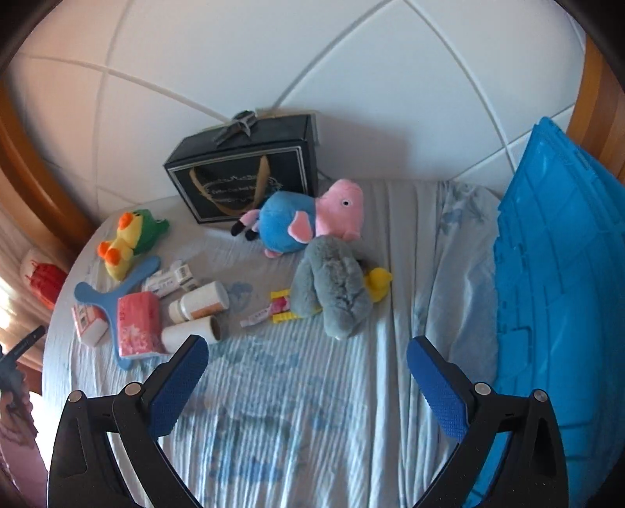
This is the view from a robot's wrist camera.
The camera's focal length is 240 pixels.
Query: how much deeper in the frame is the point at (x=220, y=350) than the point at (x=340, y=288)
(Unit: centimeters)
Result: 5.7
Query: Work out whether the point at (x=415, y=330) or the point at (x=487, y=260) is the more distant one.
Result: point at (x=487, y=260)
Query: Calculate the distance from the point at (x=287, y=82) to the point at (x=181, y=135). (Unit: centimeters)
Result: 26.9
